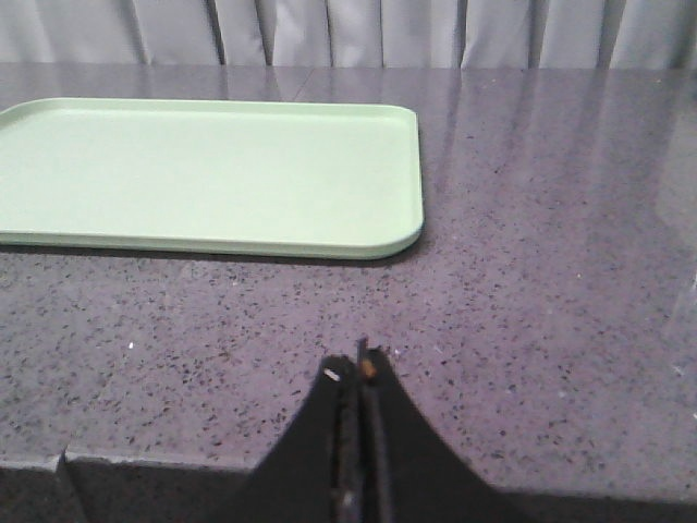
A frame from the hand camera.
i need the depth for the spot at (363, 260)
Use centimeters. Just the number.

29.2

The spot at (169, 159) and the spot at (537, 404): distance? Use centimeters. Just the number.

32.4

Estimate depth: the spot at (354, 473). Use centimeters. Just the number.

9.3

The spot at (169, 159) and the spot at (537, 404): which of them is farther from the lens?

spot at (169, 159)

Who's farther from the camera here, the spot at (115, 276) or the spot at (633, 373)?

spot at (115, 276)

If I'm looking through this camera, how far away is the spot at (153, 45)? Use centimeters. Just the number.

73.9

